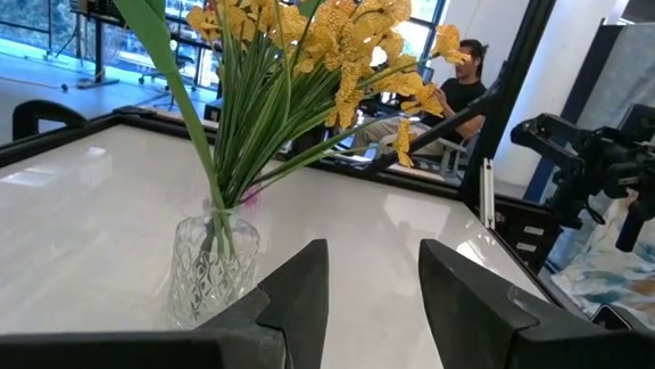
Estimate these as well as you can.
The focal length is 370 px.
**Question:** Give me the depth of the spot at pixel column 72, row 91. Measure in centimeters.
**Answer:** roughly 339.1 centimeters

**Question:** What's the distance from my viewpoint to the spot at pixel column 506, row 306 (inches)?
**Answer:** roughly 2.5 inches

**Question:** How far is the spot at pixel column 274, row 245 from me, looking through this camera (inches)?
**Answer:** roughly 17.7 inches

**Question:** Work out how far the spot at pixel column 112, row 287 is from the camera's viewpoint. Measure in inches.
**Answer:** roughly 12.6 inches

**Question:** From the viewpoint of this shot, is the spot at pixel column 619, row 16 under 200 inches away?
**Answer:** yep

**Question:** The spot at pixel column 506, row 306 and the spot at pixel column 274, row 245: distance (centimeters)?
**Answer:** roughly 40.2 centimeters

